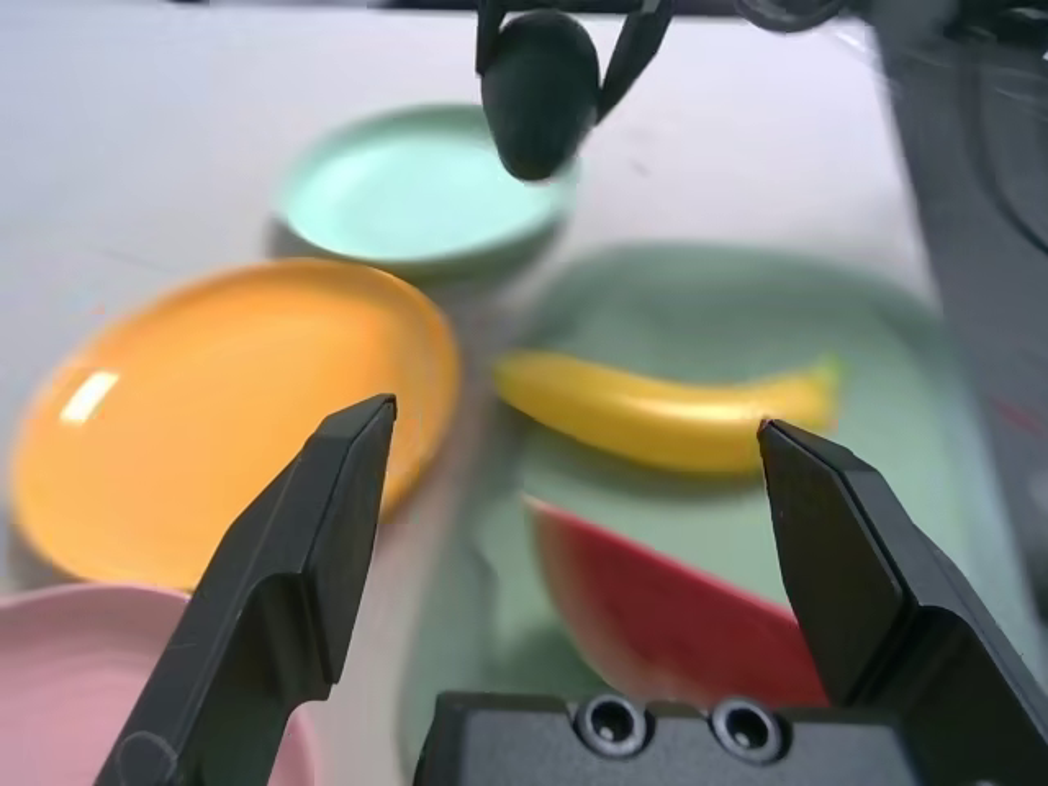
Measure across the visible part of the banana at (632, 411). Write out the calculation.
Actual size ≈ 14.2 cm
Endpoints: (517, 409), (834, 417)
Size in pixels = √((834 - 517)² + (417 - 409)²) = 317 px
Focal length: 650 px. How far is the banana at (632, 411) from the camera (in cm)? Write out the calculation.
Depth = focal length · actual size / size in pixels = 650 · 14.2 / 317 = 29.1 cm
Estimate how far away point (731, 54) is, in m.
0.581
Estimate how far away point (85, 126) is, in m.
0.583
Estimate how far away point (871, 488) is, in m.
0.095
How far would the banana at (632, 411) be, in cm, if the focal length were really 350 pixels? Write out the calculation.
Depth = focal length · actual size / size in pixels = 350 · 14.2 / 317 = 15.7 cm
